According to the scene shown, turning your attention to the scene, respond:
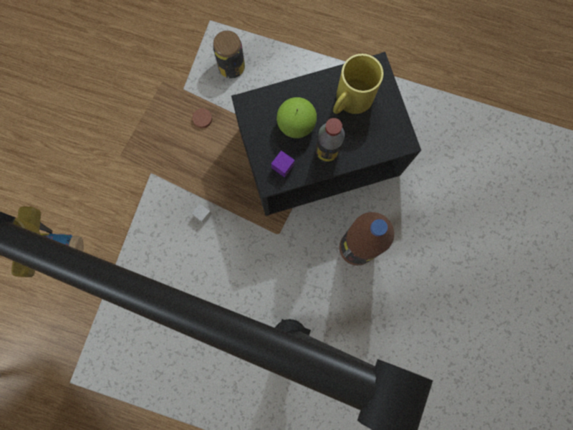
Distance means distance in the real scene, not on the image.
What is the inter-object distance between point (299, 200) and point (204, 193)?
238 mm

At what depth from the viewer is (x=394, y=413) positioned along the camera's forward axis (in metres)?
0.547

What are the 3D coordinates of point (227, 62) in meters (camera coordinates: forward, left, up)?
(1.291, 0.143, 0.369)

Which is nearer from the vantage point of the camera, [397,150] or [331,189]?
[397,150]

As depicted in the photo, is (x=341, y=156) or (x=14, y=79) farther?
(x=14, y=79)

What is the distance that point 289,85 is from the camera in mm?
1154

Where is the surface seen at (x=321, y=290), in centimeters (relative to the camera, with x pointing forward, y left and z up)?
(128.4, -8.4, -18.2)

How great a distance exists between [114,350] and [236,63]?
2.449 feet

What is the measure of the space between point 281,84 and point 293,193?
0.281 metres

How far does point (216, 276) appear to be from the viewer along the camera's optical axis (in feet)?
4.230

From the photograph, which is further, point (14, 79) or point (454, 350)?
point (14, 79)

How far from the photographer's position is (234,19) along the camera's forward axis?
2.312 metres

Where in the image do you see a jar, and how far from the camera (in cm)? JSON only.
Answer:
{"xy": [228, 54], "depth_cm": 125.9}

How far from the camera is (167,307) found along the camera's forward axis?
0.657 m

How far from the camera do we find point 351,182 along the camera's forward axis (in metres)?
1.321

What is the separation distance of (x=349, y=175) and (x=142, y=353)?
0.658 metres

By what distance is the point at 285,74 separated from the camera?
1.386 m

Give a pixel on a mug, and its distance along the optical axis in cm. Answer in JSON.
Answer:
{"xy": [360, 79], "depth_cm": 114.9}

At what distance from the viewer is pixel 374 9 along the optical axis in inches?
91.49
